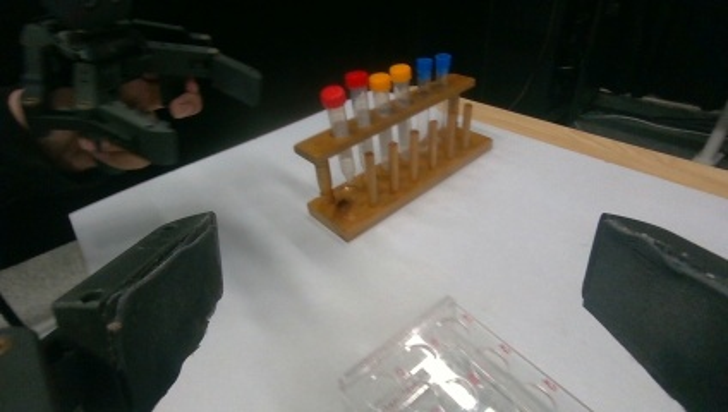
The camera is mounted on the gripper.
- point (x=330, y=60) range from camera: 142.6 centimeters
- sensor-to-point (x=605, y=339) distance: 25.7 centimeters
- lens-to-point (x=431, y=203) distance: 39.9 centimeters
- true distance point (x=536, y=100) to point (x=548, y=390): 161.8 centimeters
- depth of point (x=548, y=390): 16.6 centimeters
